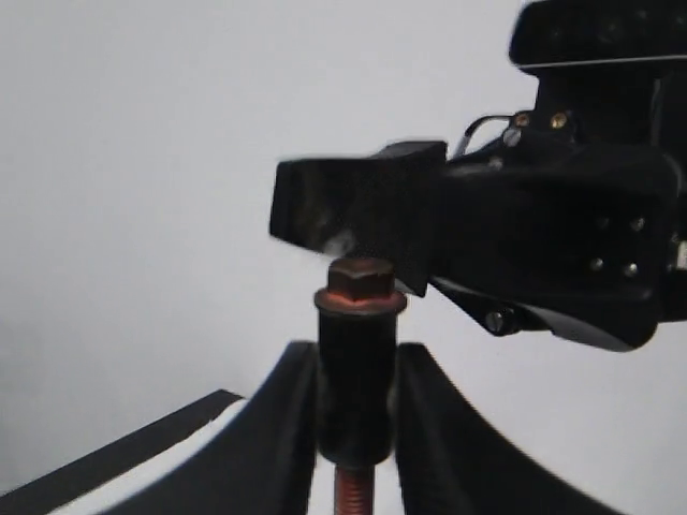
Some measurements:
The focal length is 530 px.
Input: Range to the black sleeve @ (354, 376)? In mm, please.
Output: Its depth is about 111 millimeters.
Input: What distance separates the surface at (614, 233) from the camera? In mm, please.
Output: Roughly 145 millimeters.
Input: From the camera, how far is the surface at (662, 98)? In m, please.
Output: The camera is 0.164 meters from the surface at (662, 98).
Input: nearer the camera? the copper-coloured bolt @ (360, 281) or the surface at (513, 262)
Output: Pretty sure it's the copper-coloured bolt @ (360, 281).
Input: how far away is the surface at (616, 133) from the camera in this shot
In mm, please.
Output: The camera is 173 millimeters from the surface at (616, 133).
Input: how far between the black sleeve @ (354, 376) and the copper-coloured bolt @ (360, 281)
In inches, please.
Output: ~0.8 inches
